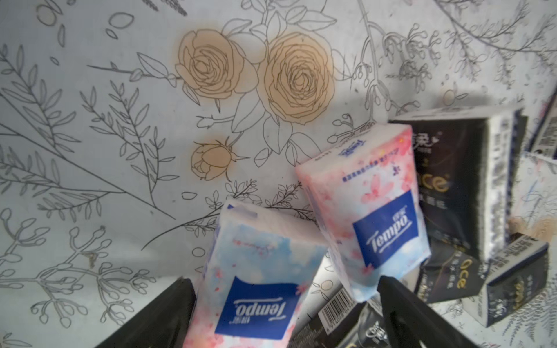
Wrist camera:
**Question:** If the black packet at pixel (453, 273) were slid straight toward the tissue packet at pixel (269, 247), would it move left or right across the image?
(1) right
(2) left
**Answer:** (2) left

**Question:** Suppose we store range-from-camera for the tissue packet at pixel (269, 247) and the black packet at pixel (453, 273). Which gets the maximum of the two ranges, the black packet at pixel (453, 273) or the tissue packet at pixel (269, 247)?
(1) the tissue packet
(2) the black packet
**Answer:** (2) the black packet

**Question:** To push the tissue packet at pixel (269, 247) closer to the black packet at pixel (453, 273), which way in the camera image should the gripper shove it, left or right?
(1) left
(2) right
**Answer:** (2) right

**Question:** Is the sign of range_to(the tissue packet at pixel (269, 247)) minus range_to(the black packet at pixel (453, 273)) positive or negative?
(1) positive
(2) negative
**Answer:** (2) negative

